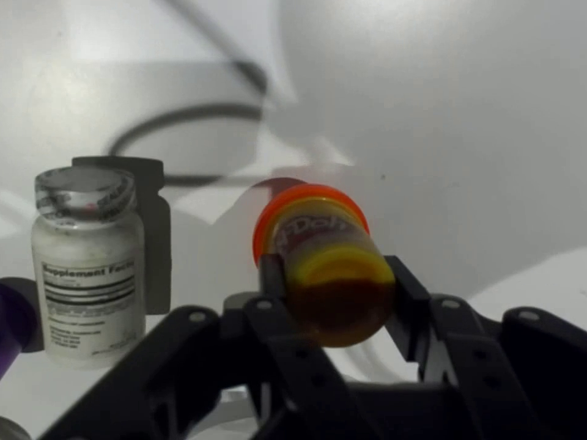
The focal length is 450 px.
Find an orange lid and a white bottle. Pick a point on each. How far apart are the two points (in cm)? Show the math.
Orange lid: pixel (308, 190), depth ≈ 19.5 cm
White bottle: pixel (88, 228), depth ≈ 17.9 cm
Difference in the image plane ≈ 9.1 cm
Depth difference = 19.5 − 17.9 = 1.6 cm
Straight-line distance = √(difference in the image plane² + depth difference²) = √(9.1² + 1.6²) = 9.2 cm
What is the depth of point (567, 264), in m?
0.243
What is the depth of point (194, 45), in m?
0.193
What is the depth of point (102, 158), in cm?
21.0
